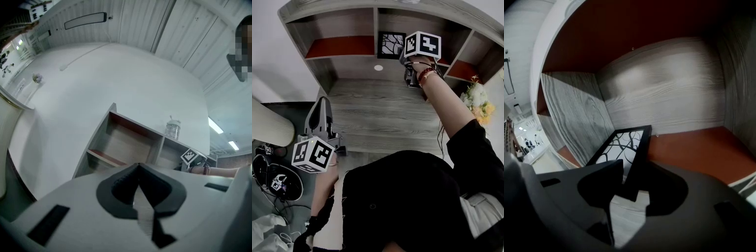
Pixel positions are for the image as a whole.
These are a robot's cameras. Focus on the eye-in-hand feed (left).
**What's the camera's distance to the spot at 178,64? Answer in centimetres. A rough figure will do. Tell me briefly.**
The spot at 178,64 is at a depth of 96 centimetres.

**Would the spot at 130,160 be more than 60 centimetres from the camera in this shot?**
Nope

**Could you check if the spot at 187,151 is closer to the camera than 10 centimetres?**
Nope

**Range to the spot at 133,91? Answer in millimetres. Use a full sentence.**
The spot at 133,91 appears at a camera distance of 593 millimetres.

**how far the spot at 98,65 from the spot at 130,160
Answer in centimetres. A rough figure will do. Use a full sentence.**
The vector from the spot at 98,65 to the spot at 130,160 has a length of 100 centimetres.

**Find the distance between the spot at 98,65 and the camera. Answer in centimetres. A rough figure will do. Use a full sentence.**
The camera sees the spot at 98,65 at a depth of 71 centimetres.

